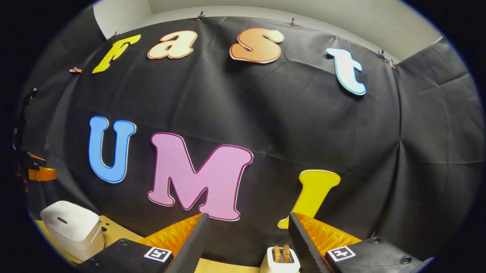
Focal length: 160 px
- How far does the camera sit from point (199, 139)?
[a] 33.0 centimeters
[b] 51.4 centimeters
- b
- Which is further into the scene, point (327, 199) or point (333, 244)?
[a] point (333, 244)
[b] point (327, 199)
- b
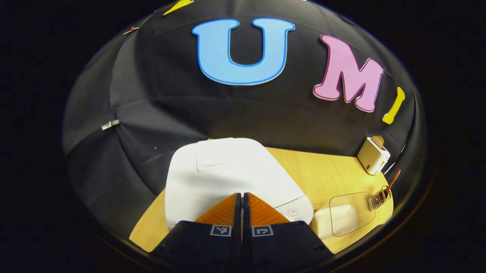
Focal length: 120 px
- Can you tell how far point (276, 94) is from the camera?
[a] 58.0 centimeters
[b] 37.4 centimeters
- b
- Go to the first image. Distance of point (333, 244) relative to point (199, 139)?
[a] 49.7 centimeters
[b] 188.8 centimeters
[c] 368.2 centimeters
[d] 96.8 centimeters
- a
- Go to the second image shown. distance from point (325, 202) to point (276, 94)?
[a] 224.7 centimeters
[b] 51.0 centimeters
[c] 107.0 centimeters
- b
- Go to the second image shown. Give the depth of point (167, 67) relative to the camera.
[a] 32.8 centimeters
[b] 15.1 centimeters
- a
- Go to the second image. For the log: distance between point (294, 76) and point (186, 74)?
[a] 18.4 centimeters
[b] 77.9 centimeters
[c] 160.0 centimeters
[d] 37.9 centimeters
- d
